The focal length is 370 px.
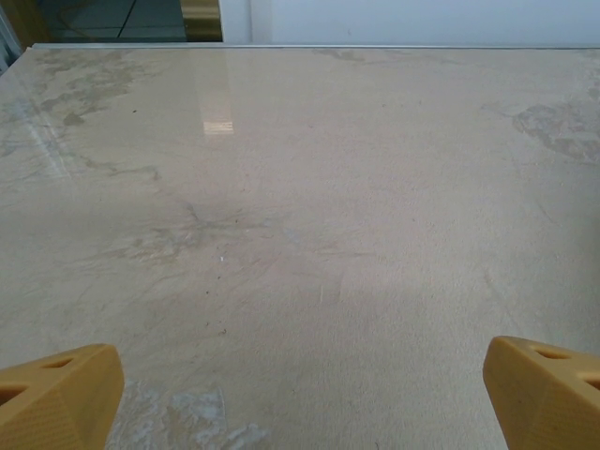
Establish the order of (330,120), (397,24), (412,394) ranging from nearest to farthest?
(412,394), (330,120), (397,24)

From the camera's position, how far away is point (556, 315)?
186mm

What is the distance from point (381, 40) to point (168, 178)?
377mm

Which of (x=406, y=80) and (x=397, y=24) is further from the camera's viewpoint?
(x=397, y=24)

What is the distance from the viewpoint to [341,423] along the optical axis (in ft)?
0.49

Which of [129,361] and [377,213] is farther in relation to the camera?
[377,213]

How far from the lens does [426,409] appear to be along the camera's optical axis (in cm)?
15.5

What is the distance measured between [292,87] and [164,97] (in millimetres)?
113

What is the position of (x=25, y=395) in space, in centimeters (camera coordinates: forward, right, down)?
(6.7, -5.0, 3.2)

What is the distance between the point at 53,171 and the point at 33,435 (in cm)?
23.3

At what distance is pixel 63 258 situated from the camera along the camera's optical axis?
0.666 ft

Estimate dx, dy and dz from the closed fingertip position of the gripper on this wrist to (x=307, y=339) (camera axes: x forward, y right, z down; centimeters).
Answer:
(8.1, 0.5, 2.2)

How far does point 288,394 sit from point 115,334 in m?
0.09

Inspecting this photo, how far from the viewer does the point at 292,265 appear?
7.98 inches

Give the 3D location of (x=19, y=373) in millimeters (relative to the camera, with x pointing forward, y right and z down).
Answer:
(75, -58, 31)

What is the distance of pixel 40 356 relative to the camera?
0.546 ft

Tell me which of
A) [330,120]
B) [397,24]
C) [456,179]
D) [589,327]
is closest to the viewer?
[589,327]

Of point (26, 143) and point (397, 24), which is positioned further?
point (397, 24)

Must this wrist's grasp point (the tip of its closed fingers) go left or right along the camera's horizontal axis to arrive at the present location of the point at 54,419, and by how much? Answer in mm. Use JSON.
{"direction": "left", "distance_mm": 48}

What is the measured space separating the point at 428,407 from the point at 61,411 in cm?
14.0

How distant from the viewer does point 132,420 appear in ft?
0.49

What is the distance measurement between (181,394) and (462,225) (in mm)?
182

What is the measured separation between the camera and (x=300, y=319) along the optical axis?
18.1 centimetres

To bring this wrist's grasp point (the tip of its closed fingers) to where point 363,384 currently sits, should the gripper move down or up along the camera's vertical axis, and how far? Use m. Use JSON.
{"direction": "down", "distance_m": 0.038}

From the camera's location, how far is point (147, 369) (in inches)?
6.44

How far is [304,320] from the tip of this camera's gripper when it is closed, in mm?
89

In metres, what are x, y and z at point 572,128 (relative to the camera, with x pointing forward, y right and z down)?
(0.298, 0.228, -0.077)
